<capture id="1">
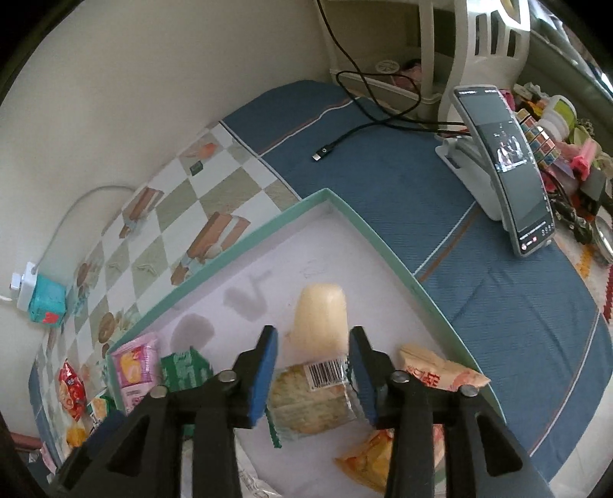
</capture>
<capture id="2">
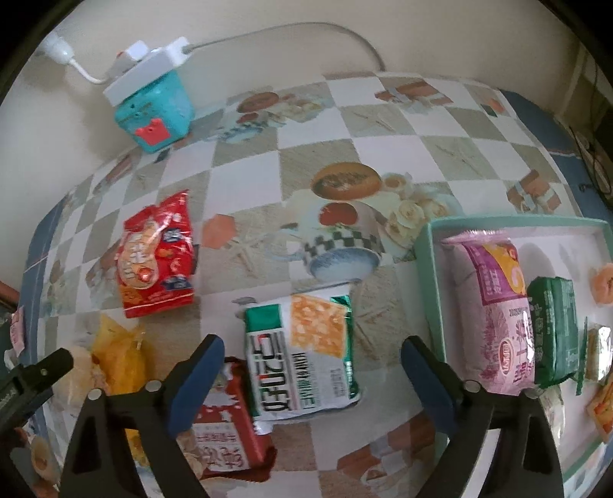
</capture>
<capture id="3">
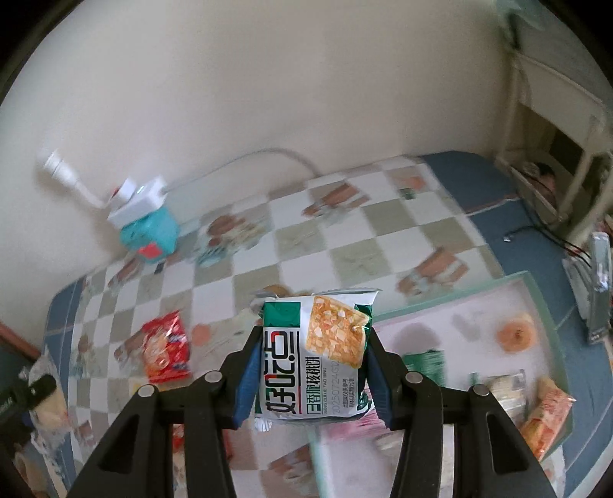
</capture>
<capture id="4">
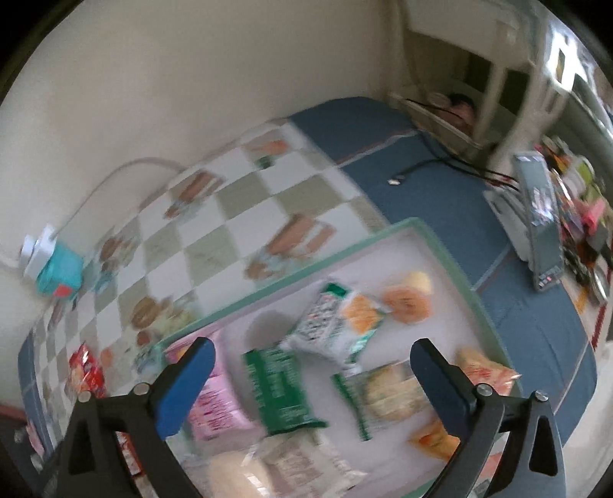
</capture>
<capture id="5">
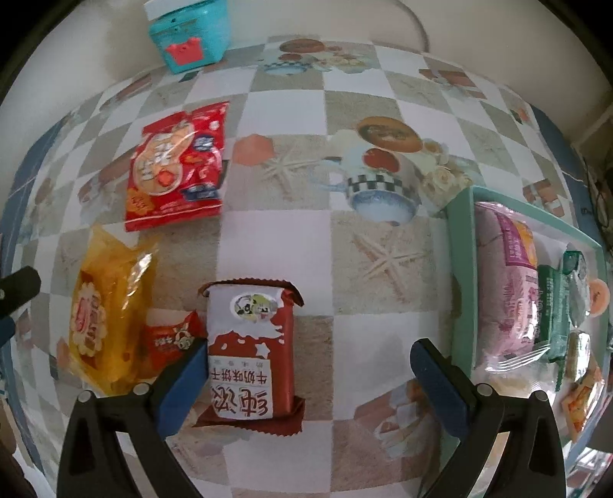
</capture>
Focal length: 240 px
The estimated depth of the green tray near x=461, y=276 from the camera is 11.7 centimeters.
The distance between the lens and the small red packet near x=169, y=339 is 10.7 centimeters.
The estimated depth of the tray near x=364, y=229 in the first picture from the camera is 16.7 centimeters.
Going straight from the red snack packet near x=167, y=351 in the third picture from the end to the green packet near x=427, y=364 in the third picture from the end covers 28.5 centimeters.
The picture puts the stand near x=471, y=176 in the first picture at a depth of 19.1 centimeters.
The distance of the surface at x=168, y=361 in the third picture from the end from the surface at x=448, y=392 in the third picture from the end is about 28.3 centimeters.
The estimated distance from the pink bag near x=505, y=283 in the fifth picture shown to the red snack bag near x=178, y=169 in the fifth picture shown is 19.4 centimeters.
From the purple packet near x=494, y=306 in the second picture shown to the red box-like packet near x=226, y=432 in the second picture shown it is 15.0 centimeters.
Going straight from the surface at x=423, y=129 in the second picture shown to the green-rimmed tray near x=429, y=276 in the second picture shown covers 16.6 centimeters.
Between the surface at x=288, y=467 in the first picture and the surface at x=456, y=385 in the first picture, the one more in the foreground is the surface at x=456, y=385 in the first picture.
